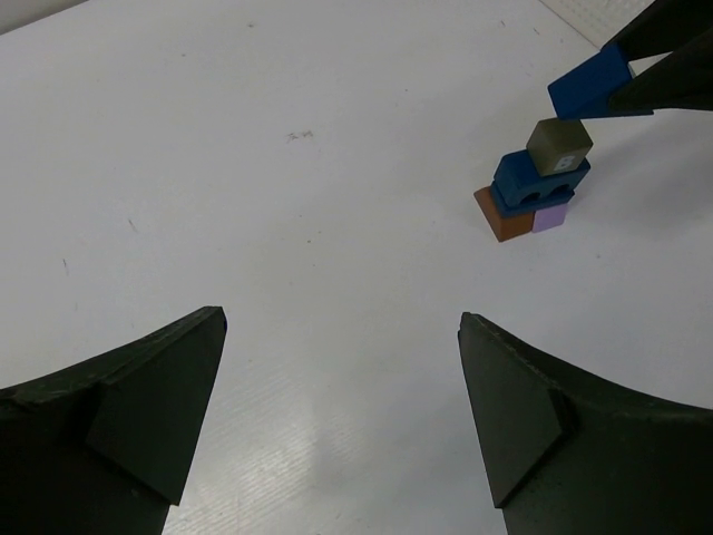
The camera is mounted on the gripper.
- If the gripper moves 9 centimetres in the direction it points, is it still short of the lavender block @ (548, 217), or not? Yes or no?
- Yes.
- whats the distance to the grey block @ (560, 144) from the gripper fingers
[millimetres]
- 227 millimetres.
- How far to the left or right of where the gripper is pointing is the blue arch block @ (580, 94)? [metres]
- Right: 0.135 metres.
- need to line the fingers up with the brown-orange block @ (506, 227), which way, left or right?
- Right.
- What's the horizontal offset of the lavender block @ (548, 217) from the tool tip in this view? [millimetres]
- Right: 166 millimetres.
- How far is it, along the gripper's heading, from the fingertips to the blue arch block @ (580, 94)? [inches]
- 6.2 inches.
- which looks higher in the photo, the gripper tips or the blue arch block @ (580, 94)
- The blue arch block @ (580, 94).
